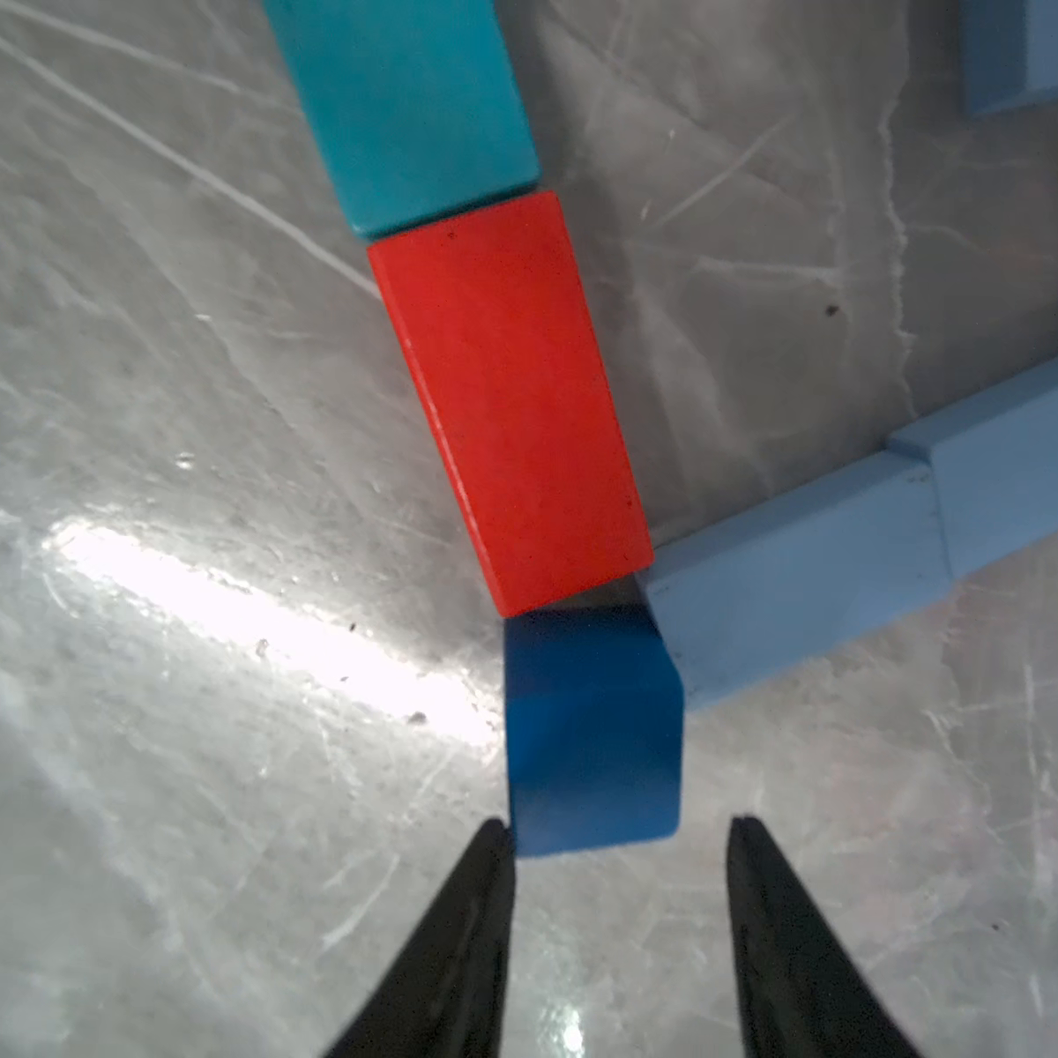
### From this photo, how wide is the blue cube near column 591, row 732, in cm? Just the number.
2.9

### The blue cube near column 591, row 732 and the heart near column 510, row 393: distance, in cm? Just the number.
5.2

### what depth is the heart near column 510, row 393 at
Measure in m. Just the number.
0.095

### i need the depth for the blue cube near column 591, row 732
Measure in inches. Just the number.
3.7

